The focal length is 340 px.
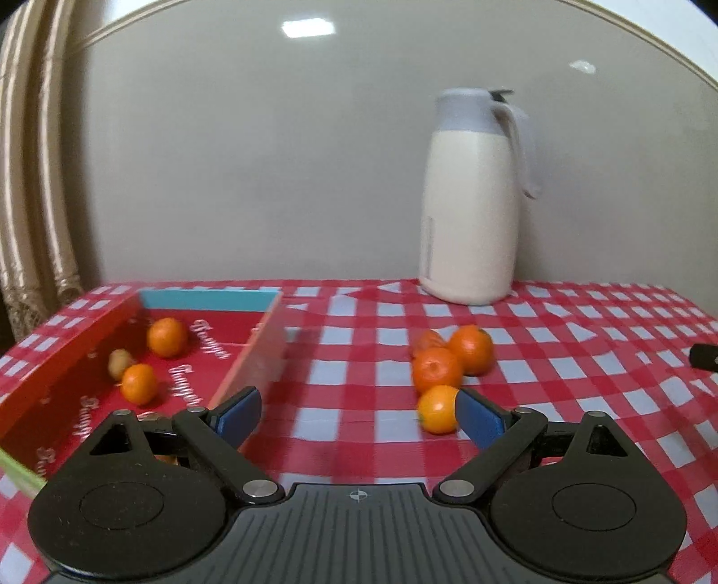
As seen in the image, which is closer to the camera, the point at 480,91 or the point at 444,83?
the point at 480,91

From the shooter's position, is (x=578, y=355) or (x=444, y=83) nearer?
(x=578, y=355)

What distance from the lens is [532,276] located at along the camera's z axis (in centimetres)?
51.1

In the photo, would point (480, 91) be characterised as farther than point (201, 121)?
No

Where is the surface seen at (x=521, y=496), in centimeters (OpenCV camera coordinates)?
(3.3, 3.7, 5.4)

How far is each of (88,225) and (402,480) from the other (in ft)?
2.341

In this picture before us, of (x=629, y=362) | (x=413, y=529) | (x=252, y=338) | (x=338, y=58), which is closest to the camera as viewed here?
(x=413, y=529)

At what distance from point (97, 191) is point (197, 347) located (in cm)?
47.2

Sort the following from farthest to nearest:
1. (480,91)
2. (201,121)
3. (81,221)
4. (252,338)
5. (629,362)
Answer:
1. (81,221)
2. (201,121)
3. (480,91)
4. (629,362)
5. (252,338)

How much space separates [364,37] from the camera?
37.4 centimetres

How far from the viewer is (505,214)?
0.353 metres

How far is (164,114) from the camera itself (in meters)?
0.424

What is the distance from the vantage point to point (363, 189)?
0.473 meters

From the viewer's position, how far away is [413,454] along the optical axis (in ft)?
0.639

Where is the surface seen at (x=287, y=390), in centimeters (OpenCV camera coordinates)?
(-5.6, 6.3, 25.6)

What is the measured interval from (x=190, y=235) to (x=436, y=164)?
406 millimetres

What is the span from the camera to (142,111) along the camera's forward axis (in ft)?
1.373

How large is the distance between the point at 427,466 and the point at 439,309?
230 millimetres

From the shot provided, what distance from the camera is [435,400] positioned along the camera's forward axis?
0.203 m

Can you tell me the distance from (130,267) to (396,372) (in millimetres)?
554

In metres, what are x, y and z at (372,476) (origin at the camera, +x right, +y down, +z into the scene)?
(0.008, 0.097, 0.180)

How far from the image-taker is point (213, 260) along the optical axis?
526 millimetres

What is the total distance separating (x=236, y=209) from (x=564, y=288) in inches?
20.73
